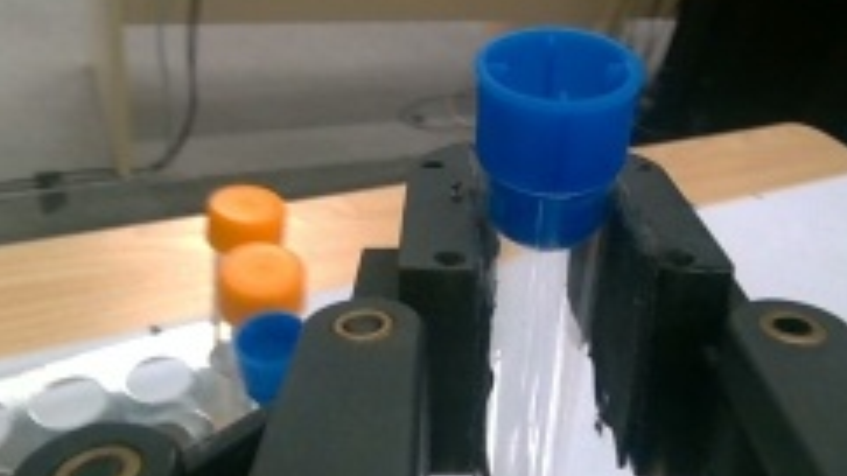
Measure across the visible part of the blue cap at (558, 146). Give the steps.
Physical size: about 2.7 cm
Edge pixels: (554, 247), (563, 30)
Size in the image = sqrt((563 - 554)^2 + (247 - 30)^2) = 217 px
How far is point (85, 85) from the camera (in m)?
1.882
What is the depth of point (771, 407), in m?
0.063
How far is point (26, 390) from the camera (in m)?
0.206
